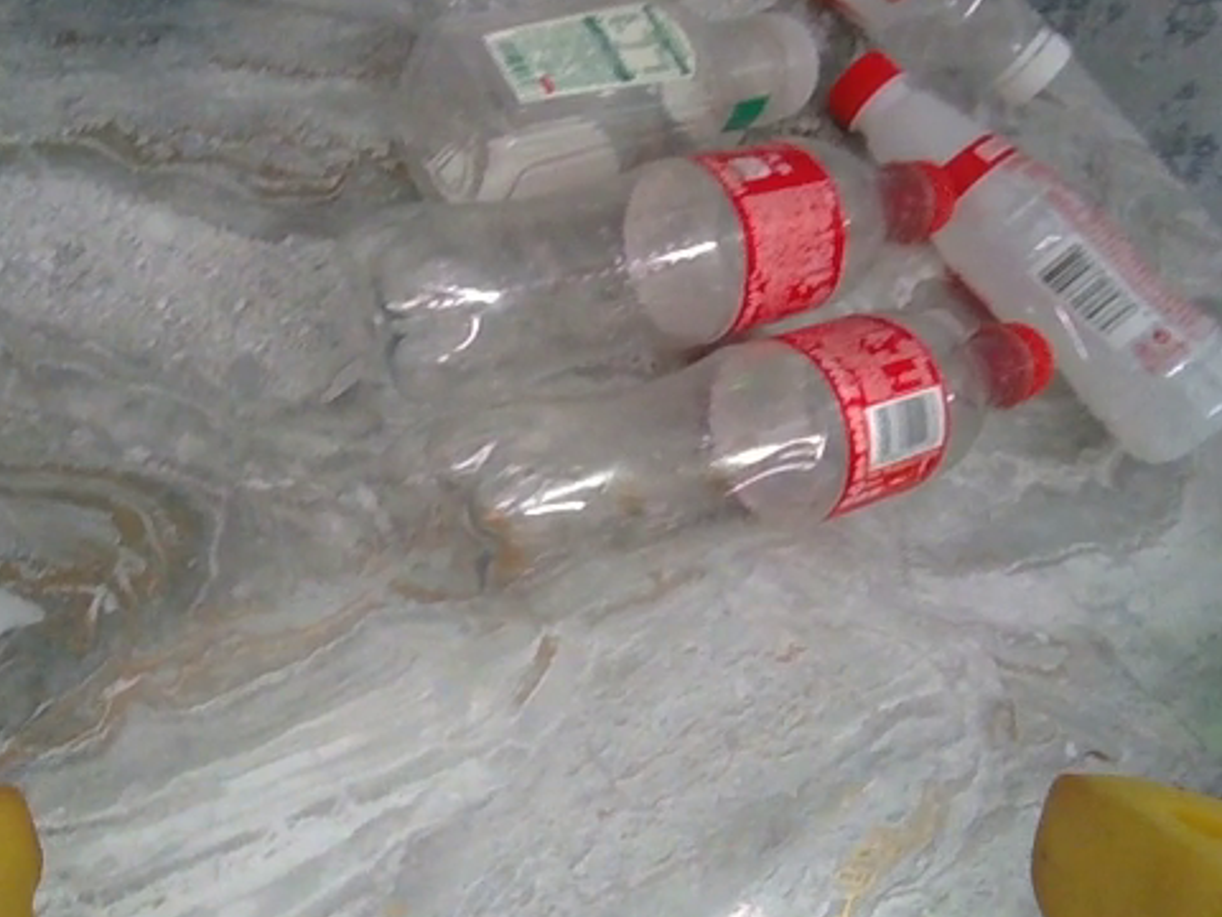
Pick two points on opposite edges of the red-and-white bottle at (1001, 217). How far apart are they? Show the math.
Physical size ≈ 20.4 cm
Endpoints: (851, 67), (1215, 431)
Size in pixels = √((1215 - 851)² + (431 - 67)²) = 515 px
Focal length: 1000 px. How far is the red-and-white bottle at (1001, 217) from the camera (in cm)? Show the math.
Depth = focal length × physical size / size in pixels = 1000 × 20.4 / 515 = 39.6 cm
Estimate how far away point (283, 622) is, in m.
0.28
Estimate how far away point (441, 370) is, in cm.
29.9
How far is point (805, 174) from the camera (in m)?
0.33
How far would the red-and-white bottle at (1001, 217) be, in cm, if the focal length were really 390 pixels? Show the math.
Depth = focal length × physical size / size in pixels = 390 × 20.4 / 515 = 15.4 cm
